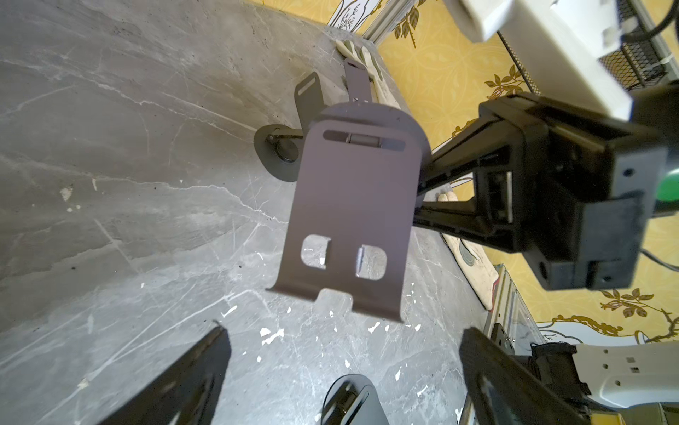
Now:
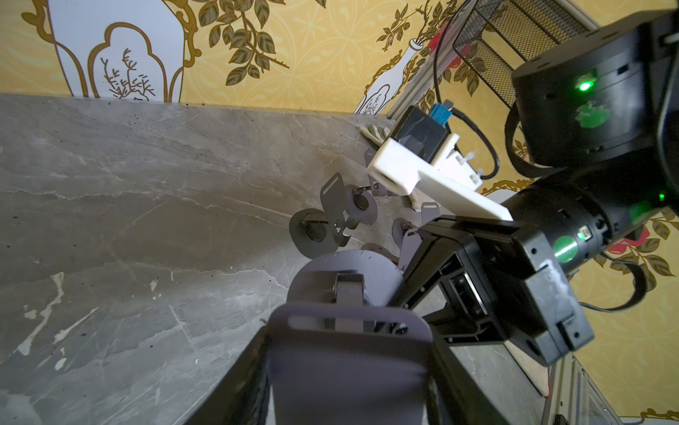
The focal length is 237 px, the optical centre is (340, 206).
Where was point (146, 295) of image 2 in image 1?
[57, 206]
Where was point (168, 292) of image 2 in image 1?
[90, 203]
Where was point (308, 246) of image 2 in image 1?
[277, 166]
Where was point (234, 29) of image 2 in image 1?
out of view
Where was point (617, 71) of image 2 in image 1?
out of view
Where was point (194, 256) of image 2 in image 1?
[127, 163]
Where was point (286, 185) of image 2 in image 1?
[247, 92]
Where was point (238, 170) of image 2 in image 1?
[181, 62]
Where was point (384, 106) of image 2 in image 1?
[363, 22]
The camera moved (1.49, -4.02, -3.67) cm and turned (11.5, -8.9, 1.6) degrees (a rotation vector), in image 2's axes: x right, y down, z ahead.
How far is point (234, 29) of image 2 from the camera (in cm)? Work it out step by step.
Match in image 1: out of view, so can't triangulate
Estimated depth ≈ 35.4 cm
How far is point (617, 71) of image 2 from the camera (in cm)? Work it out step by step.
Match in image 1: out of view, so can't triangulate
Estimated depth ≈ 11.1 cm
